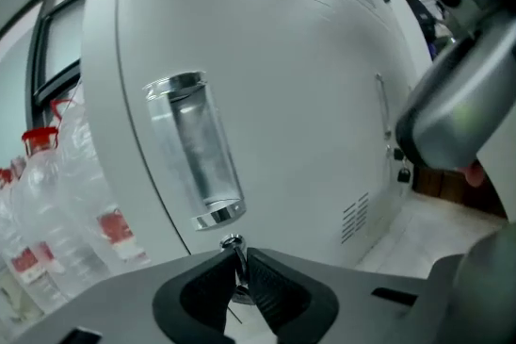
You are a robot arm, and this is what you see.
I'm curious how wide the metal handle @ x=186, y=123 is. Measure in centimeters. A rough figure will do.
around 5 cm
